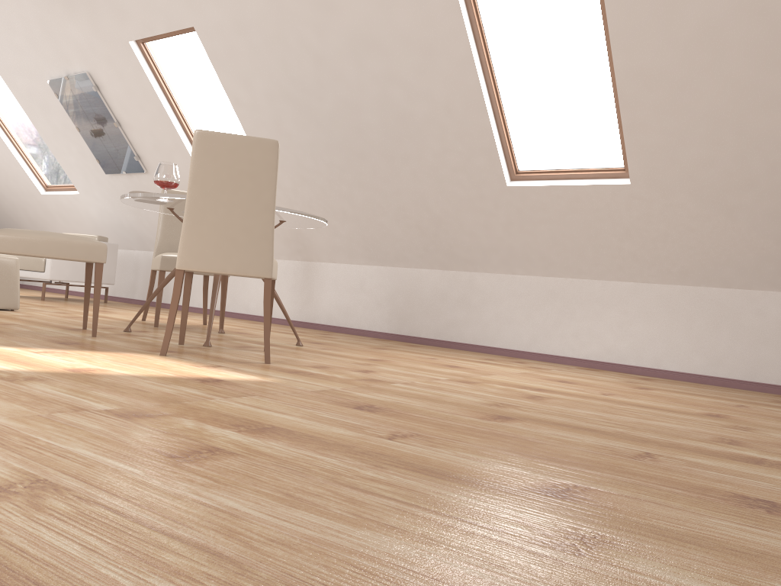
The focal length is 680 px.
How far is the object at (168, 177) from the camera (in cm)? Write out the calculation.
Endpoints: (166, 162), (166, 192)
True size ~ 16.1 cm
Size in the image = 192 - 162 = 30 px
Depth = focal length * true size / size in the image = 680 * 16.1 / 30 = 364.9 cm
